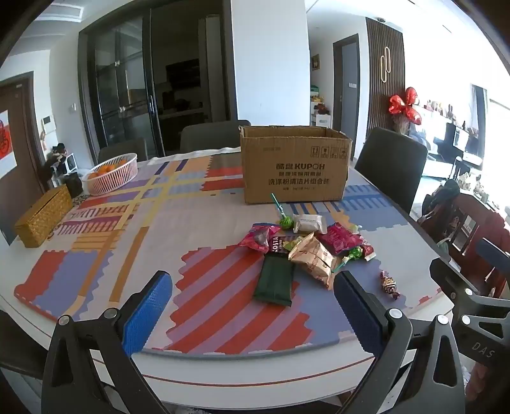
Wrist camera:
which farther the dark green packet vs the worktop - the dark green packet
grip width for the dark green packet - 0.048 meters
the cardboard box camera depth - 0.383 meters
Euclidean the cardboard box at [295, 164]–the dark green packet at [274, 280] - 0.237 meters
